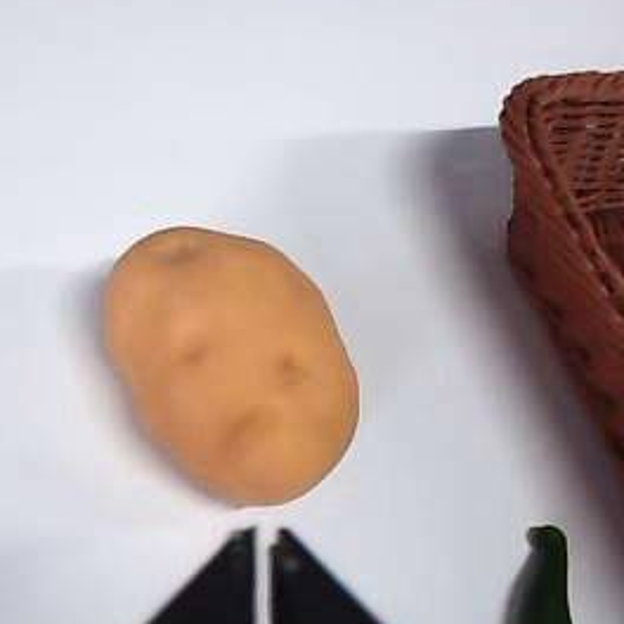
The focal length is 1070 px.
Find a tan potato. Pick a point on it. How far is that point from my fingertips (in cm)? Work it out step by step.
Where the fingertips would meet: pixel (263, 565), depth ≈ 13.3 cm
Tan potato: pixel (223, 341), depth ≈ 30.7 cm
Ahead = object depth − fingertip depth = 30.7 − 13.3 = 17.4 cm
Right of the fingertips ≈ -1.2 cm
Down from the fingertips ≈ -2.9 cm
Distance = √(ahead² + right² + down²) = √(17.4² + (-1.2)² + (-2.9)²) = 17.7 cm
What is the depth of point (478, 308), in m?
0.431
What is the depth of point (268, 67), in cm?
45.8
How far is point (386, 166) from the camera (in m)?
0.454
